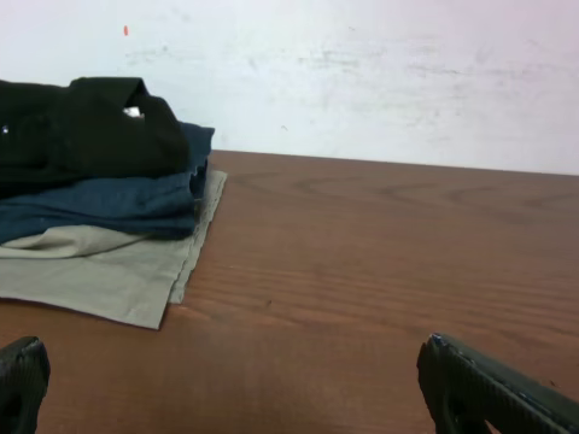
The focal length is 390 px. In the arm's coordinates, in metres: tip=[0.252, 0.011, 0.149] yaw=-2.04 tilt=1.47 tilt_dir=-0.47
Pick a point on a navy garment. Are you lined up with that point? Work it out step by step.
Navy garment: pixel (138, 205)
Spot straight below the gripper: below the image
Offset right in the image ≈ -0.081 m
Offset up in the image ≈ 0.238 m
Image right, in the arm's axes = (cos(yaw), sin(yaw)) = (cos(-2.04), sin(-2.04)) = (-0.452, -0.892)
Image up, in the arm's axes = (-sin(yaw), cos(yaw)) = (0.892, -0.452)
Move = offset right × image right + offset up × image up = -0.081 × (-0.452, -0.892) + 0.238 × (0.892, -0.452) = (0.249, -0.035) m
Goal = tip + move = (0.252, 0.011) + (0.249, -0.035) = (0.501, -0.024) m
Length of the move = √(0.249² + (-0.035)²) = 0.251 m
Lined up (within 0.02 m)? 0.251 ≥ 0.02, so no
